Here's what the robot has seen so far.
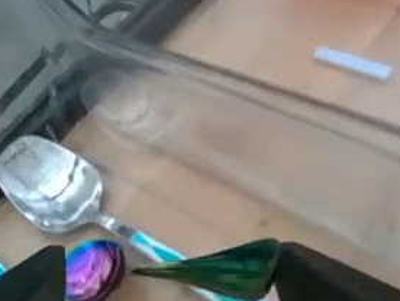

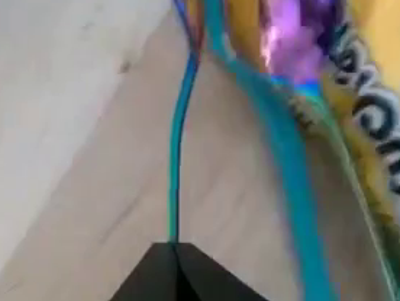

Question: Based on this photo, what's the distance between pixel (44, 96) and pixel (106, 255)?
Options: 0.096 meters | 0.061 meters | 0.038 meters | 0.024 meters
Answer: 0.061 meters

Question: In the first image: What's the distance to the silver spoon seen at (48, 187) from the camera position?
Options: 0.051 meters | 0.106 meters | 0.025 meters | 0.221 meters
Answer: 0.221 meters

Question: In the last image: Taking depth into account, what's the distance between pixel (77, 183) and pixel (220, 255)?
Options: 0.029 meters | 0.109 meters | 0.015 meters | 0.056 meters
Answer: 0.056 meters

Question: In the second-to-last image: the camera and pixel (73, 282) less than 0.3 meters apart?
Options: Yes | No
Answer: Yes

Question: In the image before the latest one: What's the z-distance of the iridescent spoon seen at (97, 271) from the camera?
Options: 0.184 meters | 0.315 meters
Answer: 0.184 meters

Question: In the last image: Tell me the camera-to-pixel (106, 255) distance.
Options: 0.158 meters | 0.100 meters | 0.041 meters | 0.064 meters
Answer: 0.158 meters

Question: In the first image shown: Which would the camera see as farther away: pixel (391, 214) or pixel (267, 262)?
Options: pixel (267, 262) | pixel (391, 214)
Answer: pixel (391, 214)

